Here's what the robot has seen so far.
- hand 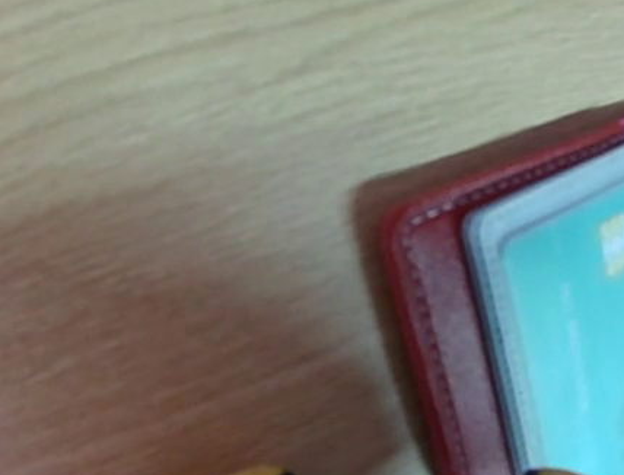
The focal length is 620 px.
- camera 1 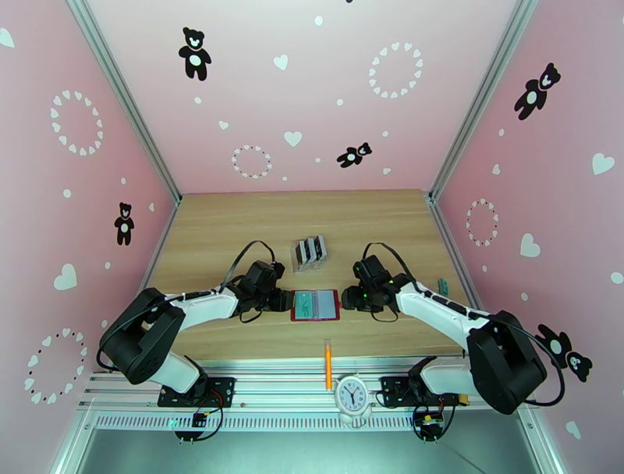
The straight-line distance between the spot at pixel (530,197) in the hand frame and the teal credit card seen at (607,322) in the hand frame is 32 millimetres.
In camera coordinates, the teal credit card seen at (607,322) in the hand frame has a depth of 107 millimetres.
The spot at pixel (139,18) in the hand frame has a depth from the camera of 82 millimetres.
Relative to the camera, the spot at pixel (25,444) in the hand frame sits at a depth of 82 millimetres.
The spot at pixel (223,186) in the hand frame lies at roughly 90 millimetres from the camera.
